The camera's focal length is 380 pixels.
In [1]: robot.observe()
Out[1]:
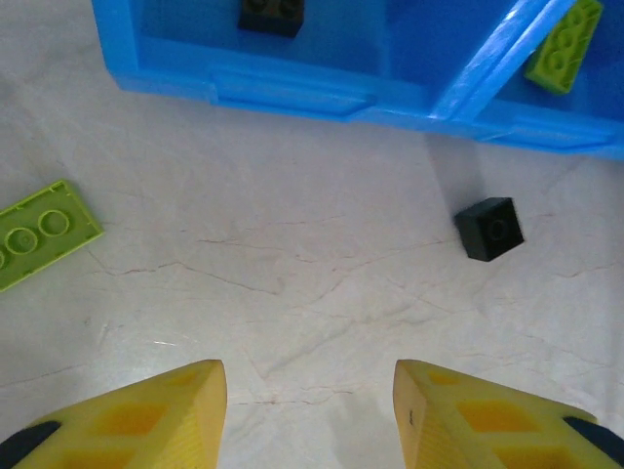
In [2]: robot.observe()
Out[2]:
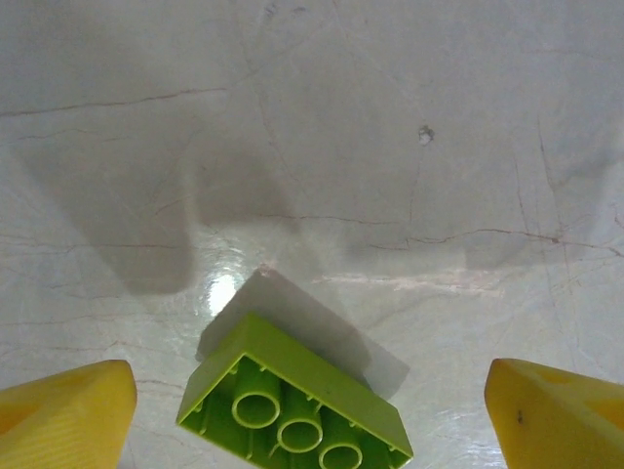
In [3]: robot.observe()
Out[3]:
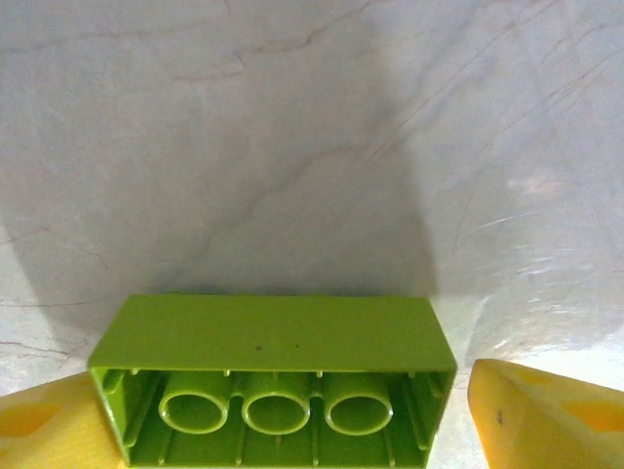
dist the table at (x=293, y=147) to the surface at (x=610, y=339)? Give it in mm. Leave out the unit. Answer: 91
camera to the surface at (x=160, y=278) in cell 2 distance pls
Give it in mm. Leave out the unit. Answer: 113
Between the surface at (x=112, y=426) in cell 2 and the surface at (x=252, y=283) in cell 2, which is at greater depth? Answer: surface at (x=252, y=283) in cell 2
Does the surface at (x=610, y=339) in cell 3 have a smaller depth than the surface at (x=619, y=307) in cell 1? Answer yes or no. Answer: Yes.
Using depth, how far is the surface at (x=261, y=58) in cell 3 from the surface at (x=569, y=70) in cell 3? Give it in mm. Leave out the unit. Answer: 51
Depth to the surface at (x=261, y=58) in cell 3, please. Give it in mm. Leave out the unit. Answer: 62
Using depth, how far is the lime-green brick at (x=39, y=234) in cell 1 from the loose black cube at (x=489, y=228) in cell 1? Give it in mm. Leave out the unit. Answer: 250
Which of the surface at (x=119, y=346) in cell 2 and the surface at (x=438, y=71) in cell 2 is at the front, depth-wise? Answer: surface at (x=438, y=71) in cell 2
